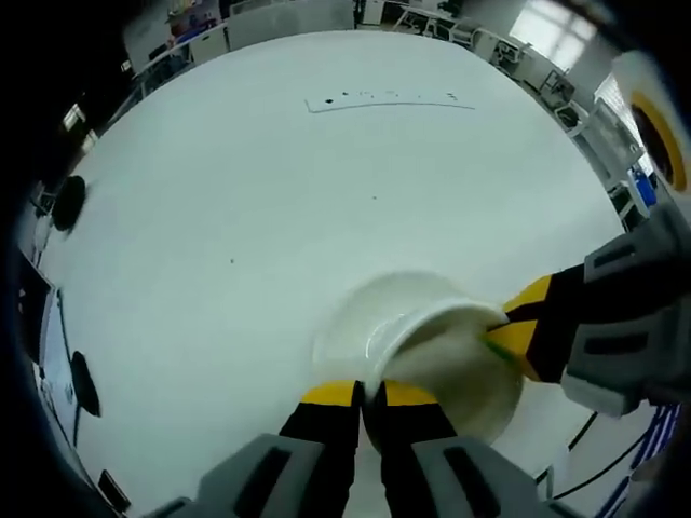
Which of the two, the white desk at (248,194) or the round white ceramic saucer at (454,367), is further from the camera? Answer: My answer is the white desk.
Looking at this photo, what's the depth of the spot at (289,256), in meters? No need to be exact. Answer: The spot at (289,256) sits about 0.19 meters away.
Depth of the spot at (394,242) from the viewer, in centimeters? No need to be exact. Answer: Around 20 centimeters.
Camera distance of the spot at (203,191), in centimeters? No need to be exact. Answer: Depth: 20 centimeters.
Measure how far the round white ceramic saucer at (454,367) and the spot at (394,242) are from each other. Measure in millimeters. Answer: I get 121 millimeters.
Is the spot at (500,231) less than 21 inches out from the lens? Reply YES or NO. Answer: YES
